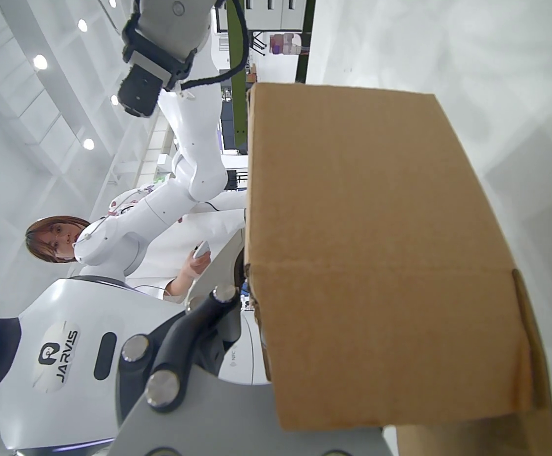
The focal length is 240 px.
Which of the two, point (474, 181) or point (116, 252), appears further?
point (116, 252)

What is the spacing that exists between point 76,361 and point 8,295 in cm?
508.1

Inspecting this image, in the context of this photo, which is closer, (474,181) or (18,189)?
(474,181)

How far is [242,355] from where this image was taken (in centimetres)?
44.8

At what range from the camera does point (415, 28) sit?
0.610 feet

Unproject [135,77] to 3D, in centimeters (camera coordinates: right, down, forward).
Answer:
(-8.3, -8.9, 12.8)

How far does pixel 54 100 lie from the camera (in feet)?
12.668

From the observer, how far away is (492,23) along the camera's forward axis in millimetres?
126

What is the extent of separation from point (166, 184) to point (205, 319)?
531 mm

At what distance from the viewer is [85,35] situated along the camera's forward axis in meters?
4.077

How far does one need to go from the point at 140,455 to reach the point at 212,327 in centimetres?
3.4

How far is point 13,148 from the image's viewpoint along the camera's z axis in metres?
3.426

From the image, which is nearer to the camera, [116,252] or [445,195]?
[445,195]

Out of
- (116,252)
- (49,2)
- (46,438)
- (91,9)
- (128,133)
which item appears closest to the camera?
(46,438)

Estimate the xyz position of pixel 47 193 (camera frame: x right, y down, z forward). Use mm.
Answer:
(-4291, -649, 3922)

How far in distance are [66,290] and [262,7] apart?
1369mm

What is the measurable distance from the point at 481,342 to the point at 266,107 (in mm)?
98

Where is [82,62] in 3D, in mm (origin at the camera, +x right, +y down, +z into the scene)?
(-3904, -3360, 4151)

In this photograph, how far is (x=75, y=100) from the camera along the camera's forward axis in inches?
165.47

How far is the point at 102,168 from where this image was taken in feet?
16.686

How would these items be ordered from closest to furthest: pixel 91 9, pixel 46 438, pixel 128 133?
pixel 46 438
pixel 91 9
pixel 128 133

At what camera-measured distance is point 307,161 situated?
2.99 inches

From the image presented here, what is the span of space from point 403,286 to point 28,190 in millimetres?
5809
